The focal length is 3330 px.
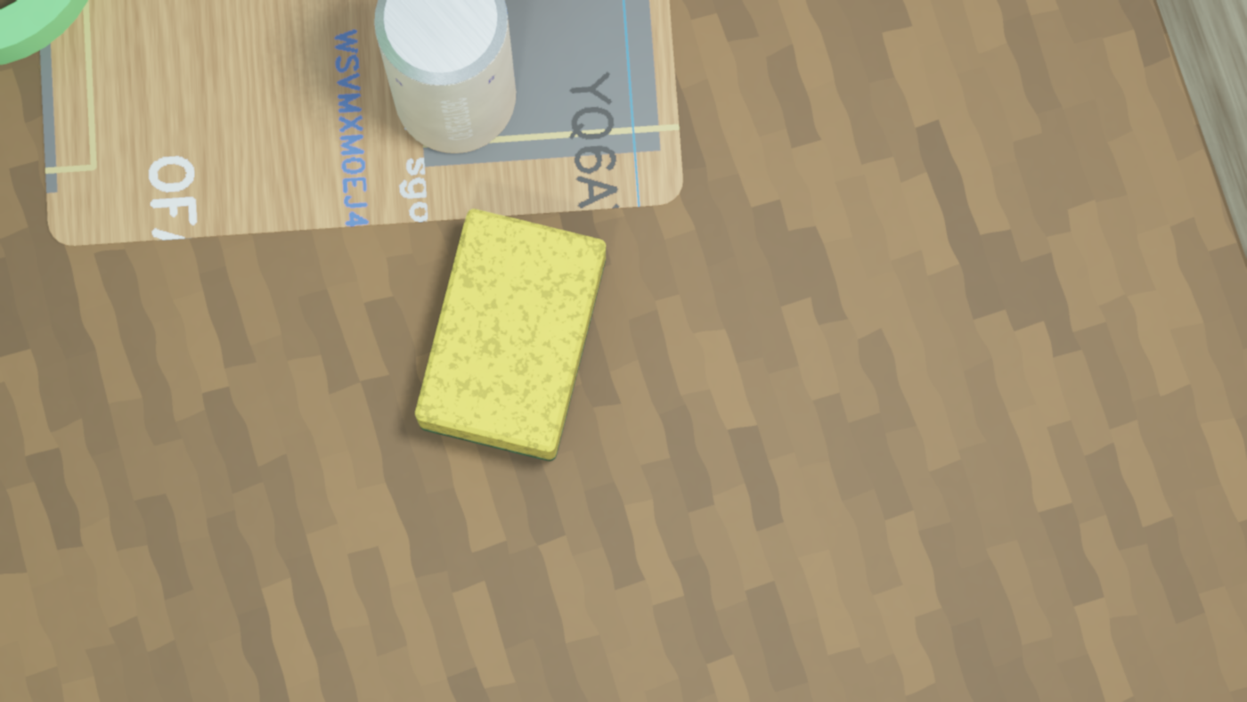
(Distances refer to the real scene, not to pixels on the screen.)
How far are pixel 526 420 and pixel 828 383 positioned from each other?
13.6cm

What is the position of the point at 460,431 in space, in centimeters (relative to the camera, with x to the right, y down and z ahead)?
(-6.9, 3.4, 140.3)

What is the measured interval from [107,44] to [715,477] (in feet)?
1.074

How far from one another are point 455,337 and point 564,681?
15.4 cm

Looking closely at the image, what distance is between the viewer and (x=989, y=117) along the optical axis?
145.6cm

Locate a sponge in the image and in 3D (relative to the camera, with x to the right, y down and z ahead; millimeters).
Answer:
(511,335), at (-47, -7, 1403)

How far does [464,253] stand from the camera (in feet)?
4.619

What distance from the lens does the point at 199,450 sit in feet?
4.694

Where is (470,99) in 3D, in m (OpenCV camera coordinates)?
(-0.062, -0.103, 1.356)

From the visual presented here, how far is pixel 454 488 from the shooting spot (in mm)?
1429

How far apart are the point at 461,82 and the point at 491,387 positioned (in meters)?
0.144

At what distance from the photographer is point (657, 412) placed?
1.434m

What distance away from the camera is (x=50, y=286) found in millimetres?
1442

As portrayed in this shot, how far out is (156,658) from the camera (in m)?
1.417

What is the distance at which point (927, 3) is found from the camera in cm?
146.4
